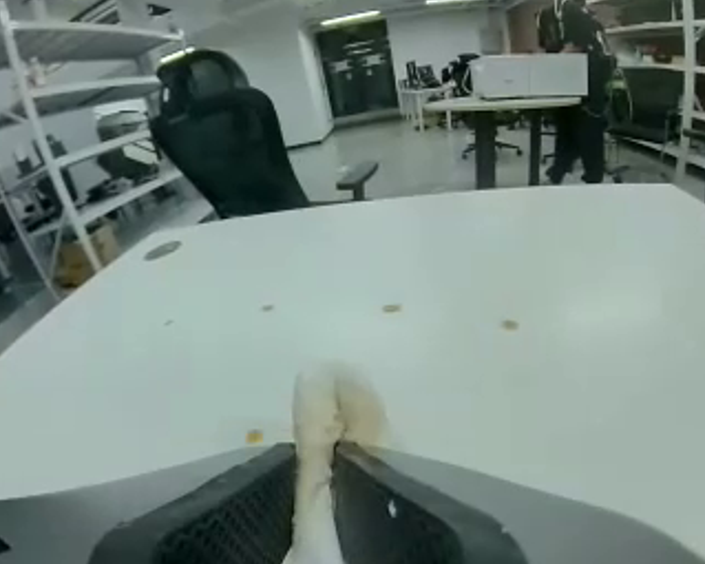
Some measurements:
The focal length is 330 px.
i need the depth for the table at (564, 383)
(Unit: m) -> About 0.157 meters.
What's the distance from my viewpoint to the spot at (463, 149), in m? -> About 3.921 meters from the camera.
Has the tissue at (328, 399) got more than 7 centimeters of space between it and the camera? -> yes
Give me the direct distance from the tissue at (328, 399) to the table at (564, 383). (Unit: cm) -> Best guess: 12.5 centimeters.
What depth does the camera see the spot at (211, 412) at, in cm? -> About 17.4 centimeters.
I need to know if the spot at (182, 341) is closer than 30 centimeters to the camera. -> yes
